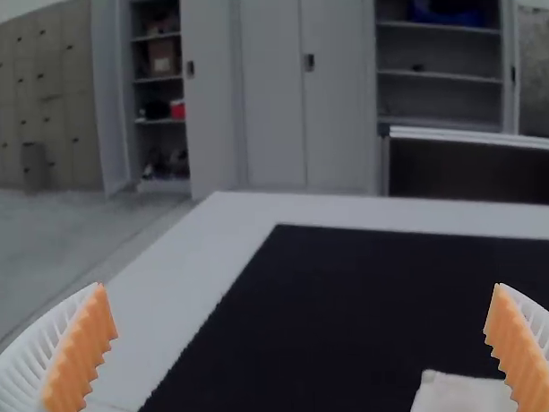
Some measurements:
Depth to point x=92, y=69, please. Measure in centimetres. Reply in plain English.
In this image, the depth of point x=92, y=69 is roughly 374.4 centimetres.

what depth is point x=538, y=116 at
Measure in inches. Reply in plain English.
Seen from the camera, point x=538, y=116 lies at a depth of 143.3 inches.

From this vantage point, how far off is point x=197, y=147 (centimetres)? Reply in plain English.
From the viewpoint of this photo, point x=197, y=147 is 362.3 centimetres away.

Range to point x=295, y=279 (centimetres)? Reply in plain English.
Point x=295, y=279 has a depth from the camera of 70.6 centimetres.

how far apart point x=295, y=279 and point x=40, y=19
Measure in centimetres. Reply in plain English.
In the real scene, point x=295, y=279 and point x=40, y=19 are separated by 436.3 centimetres, point to point.

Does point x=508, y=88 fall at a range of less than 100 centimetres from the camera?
No.

